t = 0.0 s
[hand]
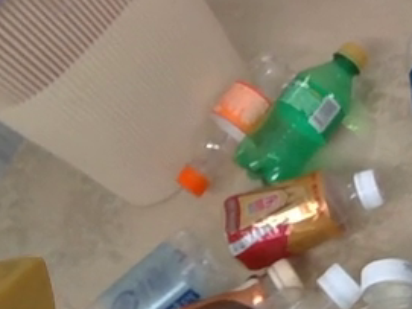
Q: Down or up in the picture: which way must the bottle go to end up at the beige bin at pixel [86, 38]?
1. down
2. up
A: 2
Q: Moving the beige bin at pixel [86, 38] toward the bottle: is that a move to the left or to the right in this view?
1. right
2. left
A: 1
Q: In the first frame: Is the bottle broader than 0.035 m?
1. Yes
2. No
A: 1
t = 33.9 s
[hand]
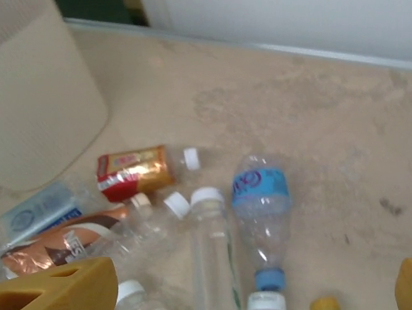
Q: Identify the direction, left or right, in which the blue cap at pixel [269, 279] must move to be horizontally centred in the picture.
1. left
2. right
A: 1
